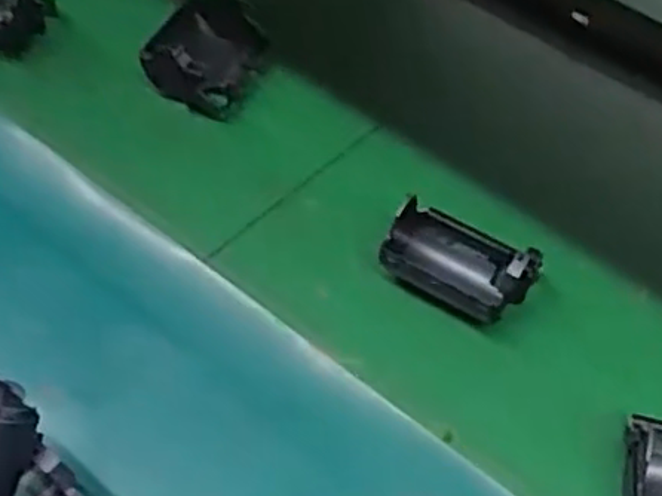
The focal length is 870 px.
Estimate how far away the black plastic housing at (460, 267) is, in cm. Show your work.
Endpoints: (387, 233), (526, 294)
Real span ~ 7.7 cm
Span in pixels = sqrt((526 - 387)**2 + (294 - 233)**2) = 152 px
Depth = focal length * real span / span in pixels = 870 * 7.7 / 152 = 44.1 cm
